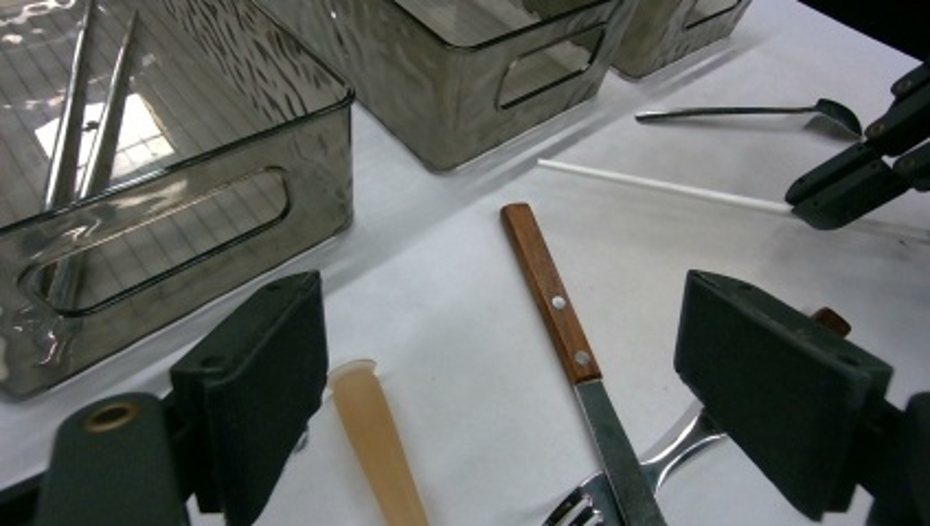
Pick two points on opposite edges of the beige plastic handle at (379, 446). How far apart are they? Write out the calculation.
True span ≈ 1.7 cm
Opposite edges: (355, 454), (401, 439)
Span in the image = √((401 − 355)² + (454 − 439)²) = 48 px
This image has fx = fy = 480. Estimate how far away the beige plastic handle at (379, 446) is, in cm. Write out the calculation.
Depth = focal length × true span ÷ span in the image = 480 × 1.7 ÷ 48 = 17.0 cm
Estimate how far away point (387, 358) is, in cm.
20.0
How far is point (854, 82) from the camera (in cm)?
39.6
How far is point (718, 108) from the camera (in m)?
0.330
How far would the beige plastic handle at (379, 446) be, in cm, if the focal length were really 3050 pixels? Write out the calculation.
Depth = focal length × true span ÷ span in the image = 3050 × 1.7 ÷ 48 = 108.0 cm
